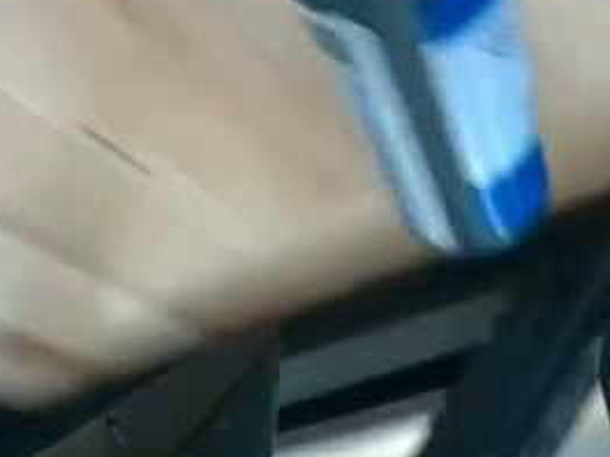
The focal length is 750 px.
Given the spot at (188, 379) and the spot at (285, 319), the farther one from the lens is the spot at (285, 319).
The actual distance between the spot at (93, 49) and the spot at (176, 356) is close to 14.2 cm.
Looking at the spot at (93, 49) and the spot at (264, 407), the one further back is the spot at (93, 49).
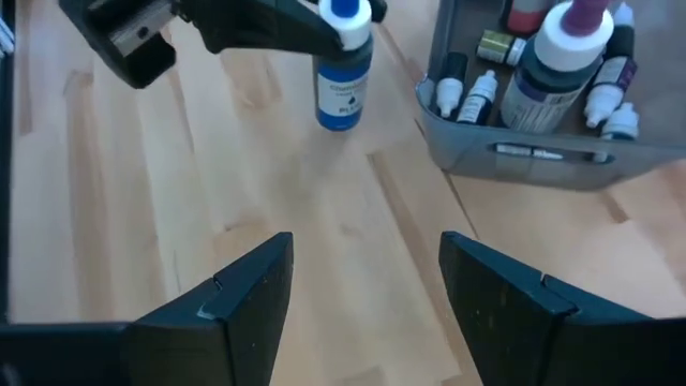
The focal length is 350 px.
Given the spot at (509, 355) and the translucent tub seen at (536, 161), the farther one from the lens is the translucent tub seen at (536, 161).
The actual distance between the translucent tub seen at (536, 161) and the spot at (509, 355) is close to 14.7 cm.
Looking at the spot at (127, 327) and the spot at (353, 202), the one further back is the spot at (353, 202).
